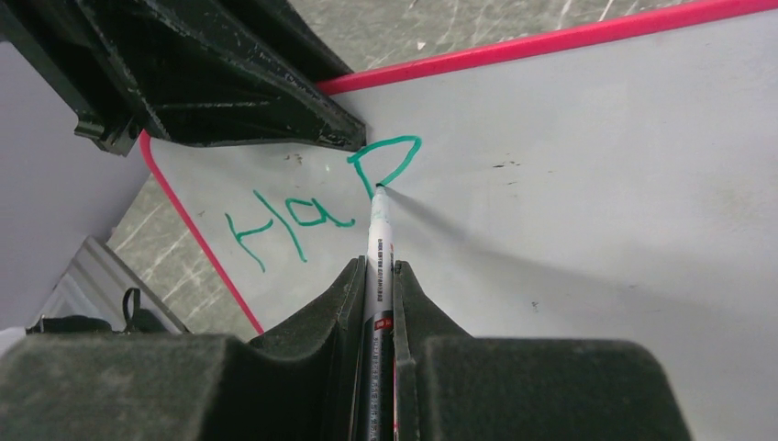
After a 1 centimeter push forward along its pointing axis, is the end effector still shy of the whiteboard located at x=584, y=187?
Answer:
yes
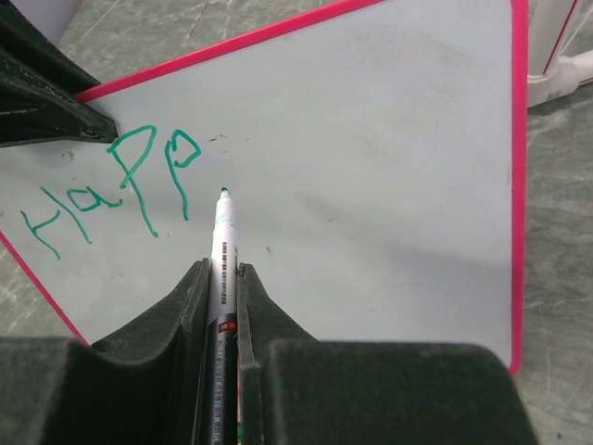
After a 4 centimeters push forward along its pointing axis, is the end effector still shy of the whiteboard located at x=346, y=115?
Answer:
yes
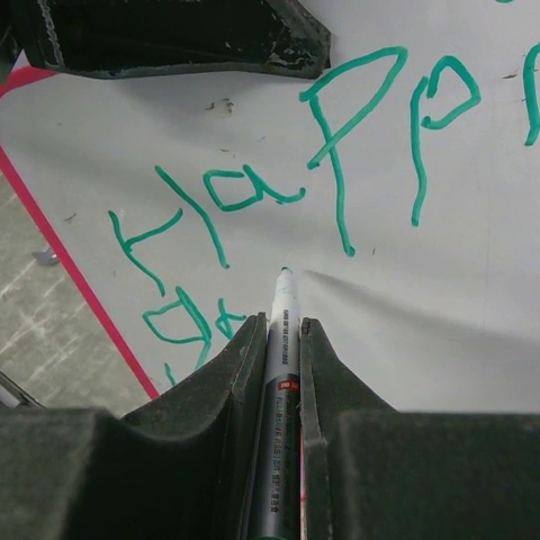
After a 10 centimeters push forward along its pointing axis, is the end effector still shy of the whiteboard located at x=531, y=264?
Answer:
no
